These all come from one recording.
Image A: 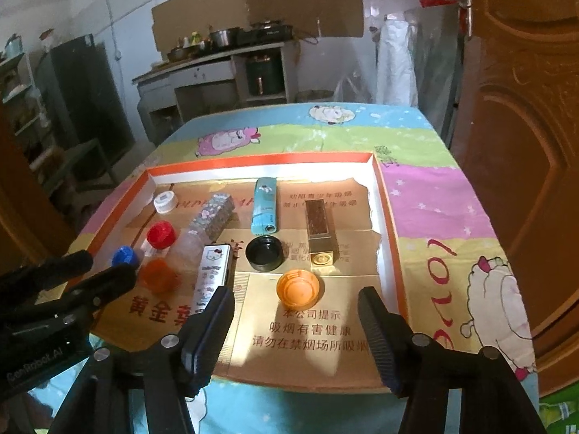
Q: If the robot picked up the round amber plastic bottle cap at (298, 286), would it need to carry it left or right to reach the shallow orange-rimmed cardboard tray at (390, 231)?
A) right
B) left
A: A
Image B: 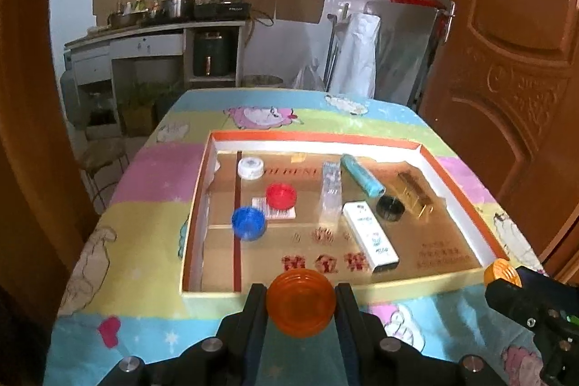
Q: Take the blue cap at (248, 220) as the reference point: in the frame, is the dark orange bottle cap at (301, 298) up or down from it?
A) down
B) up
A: A
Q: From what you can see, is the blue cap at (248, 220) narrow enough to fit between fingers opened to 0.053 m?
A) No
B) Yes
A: B
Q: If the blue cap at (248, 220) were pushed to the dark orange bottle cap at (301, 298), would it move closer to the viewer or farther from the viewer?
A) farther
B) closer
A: B
